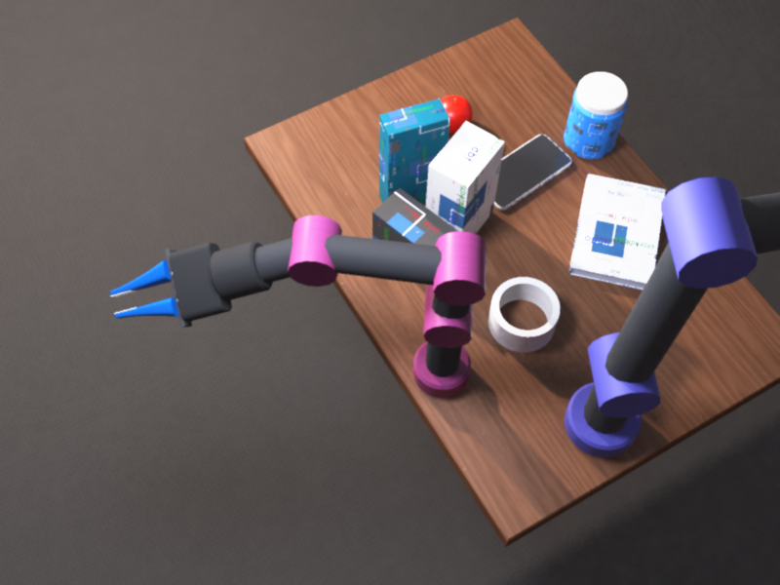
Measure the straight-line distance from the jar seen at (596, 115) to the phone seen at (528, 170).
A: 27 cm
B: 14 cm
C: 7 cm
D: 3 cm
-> B
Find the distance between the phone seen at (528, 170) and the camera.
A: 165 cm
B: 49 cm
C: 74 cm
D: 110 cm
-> A
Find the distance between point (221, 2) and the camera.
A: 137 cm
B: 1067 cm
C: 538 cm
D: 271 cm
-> D
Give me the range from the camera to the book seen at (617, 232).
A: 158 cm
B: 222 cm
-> A
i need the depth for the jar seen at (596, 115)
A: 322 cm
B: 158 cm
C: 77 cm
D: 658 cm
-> B
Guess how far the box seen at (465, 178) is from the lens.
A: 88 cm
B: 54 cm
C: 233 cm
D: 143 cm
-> D
